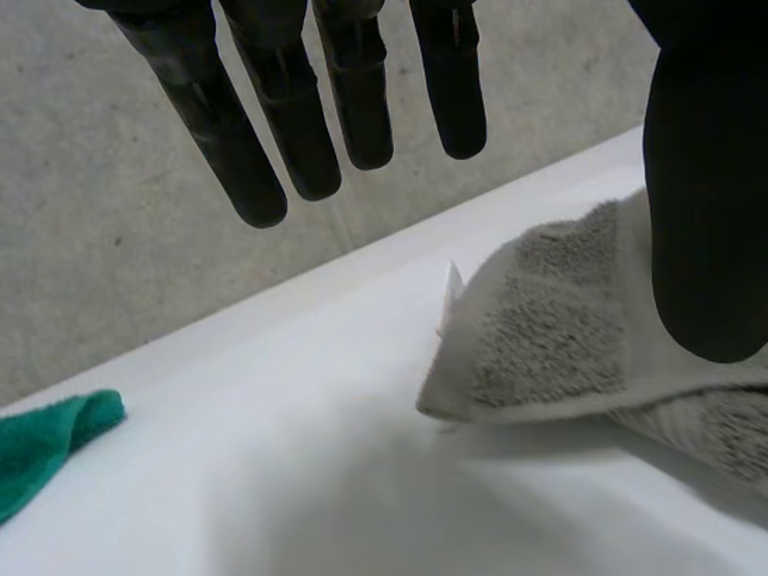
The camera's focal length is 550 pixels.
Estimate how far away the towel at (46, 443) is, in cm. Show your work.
Actual span ≈ 3.3 cm
Edge pixels: (22, 415), (63, 463)
Span in pixels = √((63 − 22)² + (463 − 415)²) = 63 px
Distance = focal length × actual span ÷ span in pixels = 550 × 3.3 ÷ 63 = 28.8 cm
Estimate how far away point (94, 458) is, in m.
0.29
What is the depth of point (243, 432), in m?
0.26
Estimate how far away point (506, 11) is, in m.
0.69
